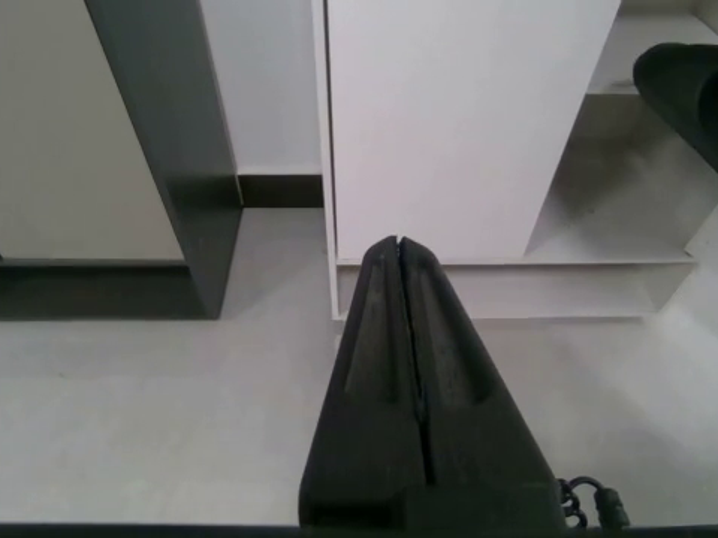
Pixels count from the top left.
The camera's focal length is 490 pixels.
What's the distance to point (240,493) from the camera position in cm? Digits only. 49.8
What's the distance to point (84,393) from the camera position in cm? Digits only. 57.1
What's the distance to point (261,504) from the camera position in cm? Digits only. 49.1
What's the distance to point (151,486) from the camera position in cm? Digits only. 50.2
